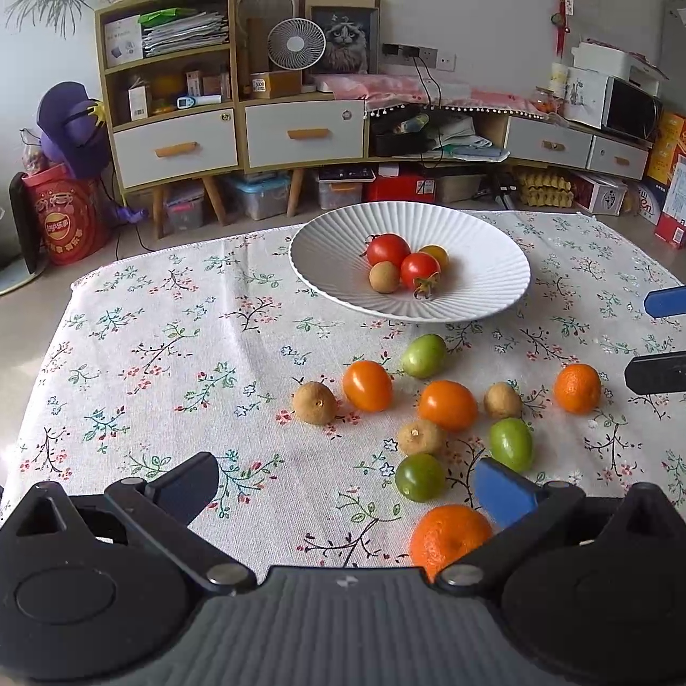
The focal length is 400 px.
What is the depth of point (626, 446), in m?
0.231
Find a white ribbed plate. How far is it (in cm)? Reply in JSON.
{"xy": [487, 276], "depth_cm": 32.7}
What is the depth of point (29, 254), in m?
0.937
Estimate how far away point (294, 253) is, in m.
0.320
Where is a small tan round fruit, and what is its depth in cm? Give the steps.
Pixel: (315, 405)
Opposite edges: (293, 397), (337, 409)
Span in pixels = √((337 − 293)² + (409 − 397)²) = 46 px
Physical span ≈ 2.7 cm
Depth = focal length × physical span / span in pixels = 400 × 2.7 / 46 = 23.5 cm
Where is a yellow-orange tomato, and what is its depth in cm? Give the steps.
Pixel: (368, 387)
Opposite edges: (367, 361), (367, 411)
Span in pixels = 411 − 361 = 50 px
Physical span ≈ 3.1 cm
Depth = focal length × physical span / span in pixels = 400 × 3.1 / 50 = 24.8 cm
